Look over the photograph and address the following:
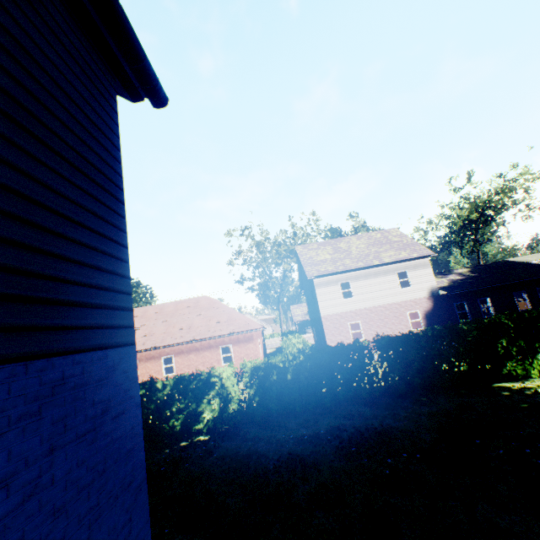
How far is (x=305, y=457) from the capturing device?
23.0ft

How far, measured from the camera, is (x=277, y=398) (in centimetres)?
1004

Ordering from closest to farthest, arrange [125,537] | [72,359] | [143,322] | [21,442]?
[21,442], [72,359], [125,537], [143,322]

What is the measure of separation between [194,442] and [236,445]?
1.86 metres

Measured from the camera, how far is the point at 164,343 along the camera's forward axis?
23.1 meters

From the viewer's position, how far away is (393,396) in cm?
1044

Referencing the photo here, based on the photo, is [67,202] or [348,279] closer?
[67,202]

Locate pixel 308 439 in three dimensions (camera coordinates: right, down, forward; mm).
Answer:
(1146, 5052, 8062)

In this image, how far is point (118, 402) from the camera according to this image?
88.9 inches

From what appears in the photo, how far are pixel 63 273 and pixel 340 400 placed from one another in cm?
1149

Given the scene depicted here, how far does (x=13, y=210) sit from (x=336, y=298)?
75.4ft

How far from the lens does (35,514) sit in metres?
1.43

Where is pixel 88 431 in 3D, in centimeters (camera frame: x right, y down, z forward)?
(-127, 113, 188)

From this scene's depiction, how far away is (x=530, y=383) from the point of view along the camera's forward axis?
30.2 ft

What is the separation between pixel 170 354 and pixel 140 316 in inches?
274

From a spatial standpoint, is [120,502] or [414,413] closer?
[120,502]

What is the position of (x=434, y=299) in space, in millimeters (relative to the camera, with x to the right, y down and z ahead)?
(13894, 2465, 22859)

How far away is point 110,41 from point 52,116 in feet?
5.20

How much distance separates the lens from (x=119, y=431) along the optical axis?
220 cm

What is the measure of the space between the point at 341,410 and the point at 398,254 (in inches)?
714

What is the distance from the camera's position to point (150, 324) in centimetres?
2595

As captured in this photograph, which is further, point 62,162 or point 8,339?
point 62,162

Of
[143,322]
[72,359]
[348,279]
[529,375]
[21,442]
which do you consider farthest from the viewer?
[143,322]
